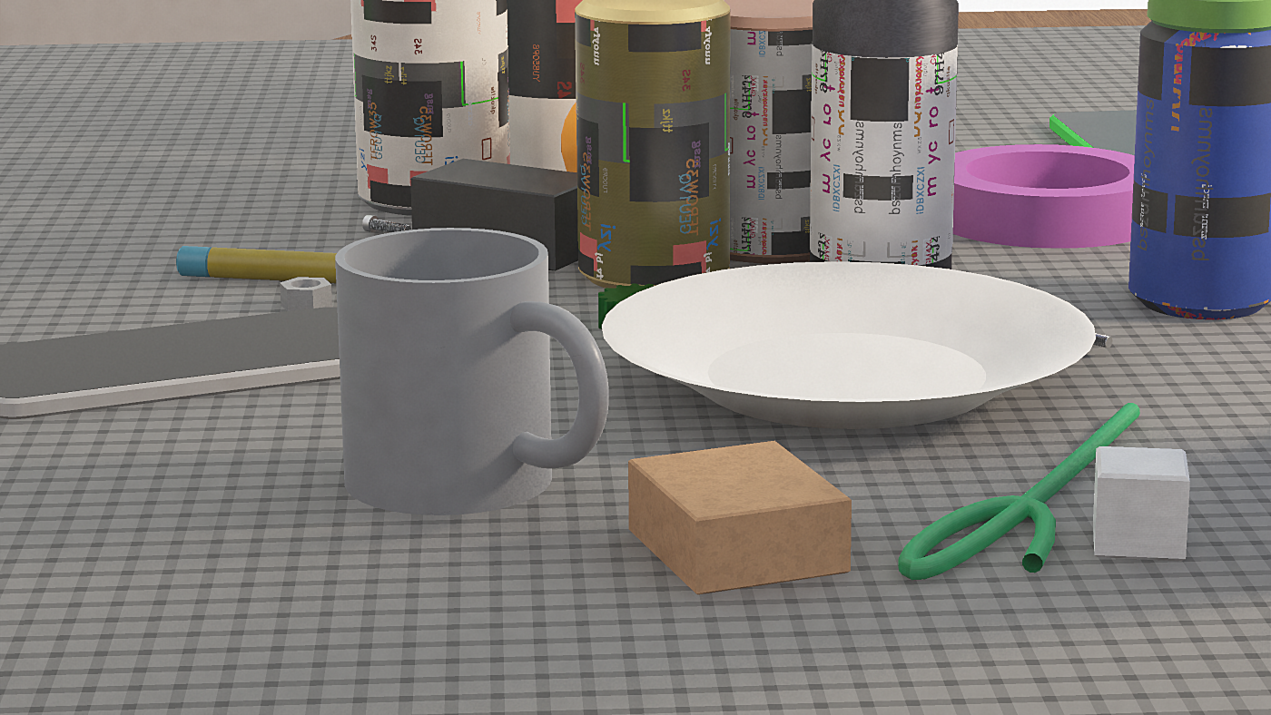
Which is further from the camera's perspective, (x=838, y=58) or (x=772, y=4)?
(x=772, y=4)

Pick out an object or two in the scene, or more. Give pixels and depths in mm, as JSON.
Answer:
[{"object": "block", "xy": [1140, 504], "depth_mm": 879}]

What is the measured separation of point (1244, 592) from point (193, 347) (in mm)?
435

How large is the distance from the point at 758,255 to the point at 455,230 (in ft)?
0.929

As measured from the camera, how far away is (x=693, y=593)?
86.0cm

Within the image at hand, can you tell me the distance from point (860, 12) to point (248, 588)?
0.407m

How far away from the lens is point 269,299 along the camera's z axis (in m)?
1.183

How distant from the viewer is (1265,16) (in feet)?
3.629

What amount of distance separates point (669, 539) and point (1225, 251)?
1.166 feet

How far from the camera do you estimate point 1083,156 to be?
52.28 inches

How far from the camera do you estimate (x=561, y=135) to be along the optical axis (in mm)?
1328

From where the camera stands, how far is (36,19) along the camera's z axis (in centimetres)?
473.3

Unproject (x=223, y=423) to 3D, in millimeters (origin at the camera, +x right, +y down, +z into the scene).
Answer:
(-152, 24, 1024)

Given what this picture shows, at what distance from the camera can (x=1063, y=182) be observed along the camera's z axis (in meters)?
1.336

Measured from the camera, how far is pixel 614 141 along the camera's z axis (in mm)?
1168

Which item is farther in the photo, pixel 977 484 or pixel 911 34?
pixel 911 34

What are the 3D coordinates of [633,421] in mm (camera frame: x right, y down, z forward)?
(-1, 24, 1022)

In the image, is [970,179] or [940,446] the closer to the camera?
[940,446]
